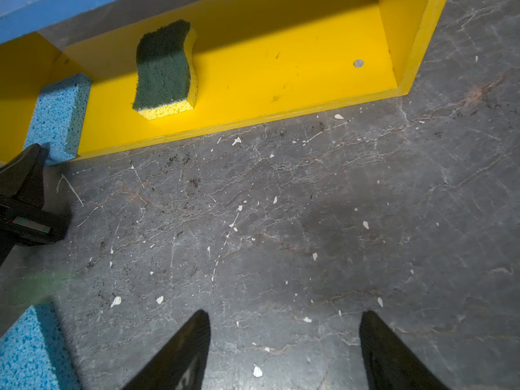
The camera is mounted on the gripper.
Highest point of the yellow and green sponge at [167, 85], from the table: 0.038 m
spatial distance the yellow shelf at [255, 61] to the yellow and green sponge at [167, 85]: 0.102 m
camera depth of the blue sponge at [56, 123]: 0.287 m
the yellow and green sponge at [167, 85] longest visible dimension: 0.110 m
